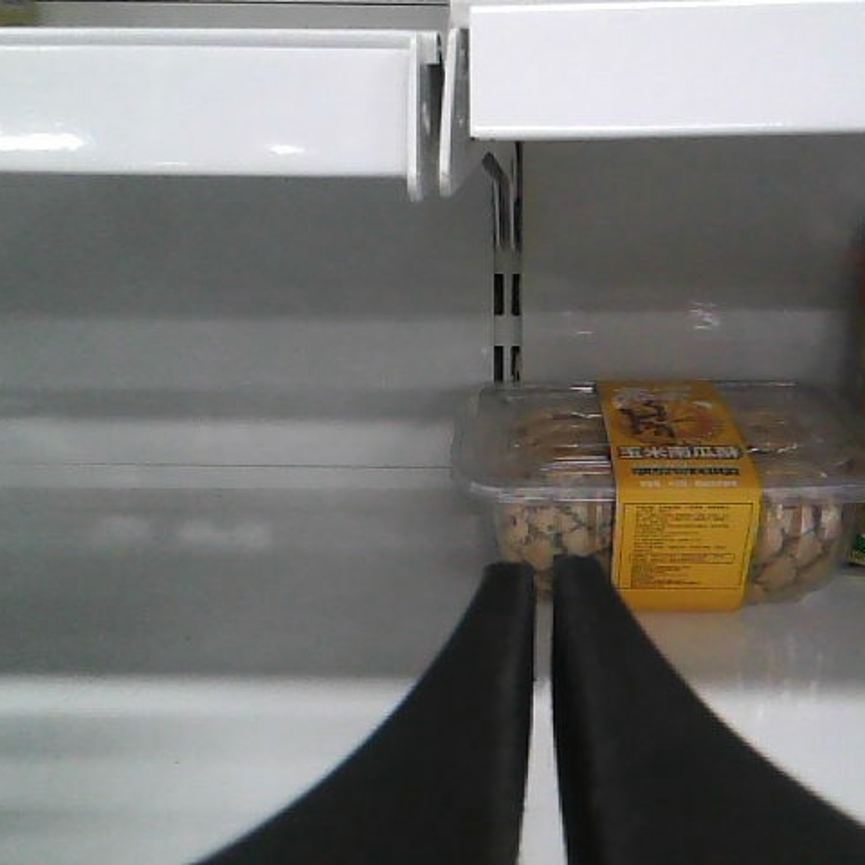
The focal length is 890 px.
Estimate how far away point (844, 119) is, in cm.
19.2
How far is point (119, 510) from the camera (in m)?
0.60
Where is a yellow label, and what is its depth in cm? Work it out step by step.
Pixel: (673, 485)
Edges: (616, 500), (762, 489)
Size in the image = sqrt((762 - 616)^2 + (500 - 489)^2) = 146 px
Physical size ≈ 7.4 cm
Depth = focal length * physical size / size in the image = 890 * 7.4 / 146 = 45.1 cm
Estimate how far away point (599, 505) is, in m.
0.46
